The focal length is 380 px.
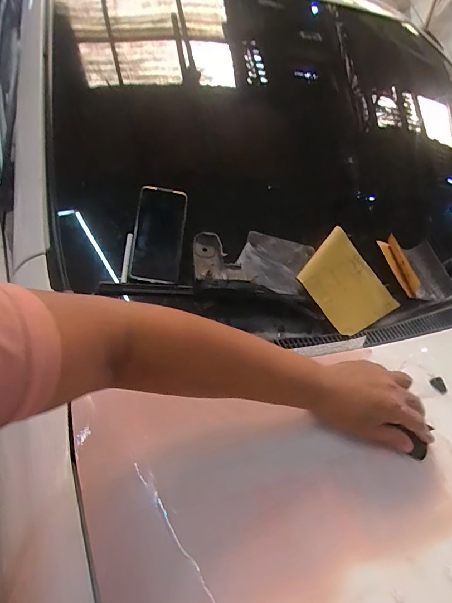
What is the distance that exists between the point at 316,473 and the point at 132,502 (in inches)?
7.98

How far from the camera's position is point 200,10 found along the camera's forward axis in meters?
2.33

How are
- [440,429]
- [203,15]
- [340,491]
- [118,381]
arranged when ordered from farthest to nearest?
[203,15]
[440,429]
[340,491]
[118,381]

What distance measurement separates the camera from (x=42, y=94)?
736 mm

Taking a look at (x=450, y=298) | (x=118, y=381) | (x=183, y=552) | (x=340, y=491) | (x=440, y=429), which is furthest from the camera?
(x=450, y=298)

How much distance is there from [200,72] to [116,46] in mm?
979

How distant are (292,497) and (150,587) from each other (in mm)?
163

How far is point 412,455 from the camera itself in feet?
1.52

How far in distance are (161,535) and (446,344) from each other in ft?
1.67

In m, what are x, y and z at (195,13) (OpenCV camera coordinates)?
(-0.188, -1.774, 2.292)

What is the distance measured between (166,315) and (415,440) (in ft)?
1.13

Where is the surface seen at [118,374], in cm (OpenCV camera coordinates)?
(-9.3, 6.3, 32.7)

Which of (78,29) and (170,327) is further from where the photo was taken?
(78,29)

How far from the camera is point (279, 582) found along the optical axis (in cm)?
36.6

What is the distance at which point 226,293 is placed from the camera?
586 mm

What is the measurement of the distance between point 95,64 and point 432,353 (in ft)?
4.94

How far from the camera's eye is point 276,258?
2.128 ft

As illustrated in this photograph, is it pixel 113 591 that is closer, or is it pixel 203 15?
pixel 113 591

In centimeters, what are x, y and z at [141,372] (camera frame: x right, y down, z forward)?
(-7.4, 6.3, 33.2)

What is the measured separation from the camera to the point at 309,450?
0.44m

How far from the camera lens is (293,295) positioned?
0.63 metres

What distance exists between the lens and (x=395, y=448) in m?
0.46

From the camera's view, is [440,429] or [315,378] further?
[440,429]
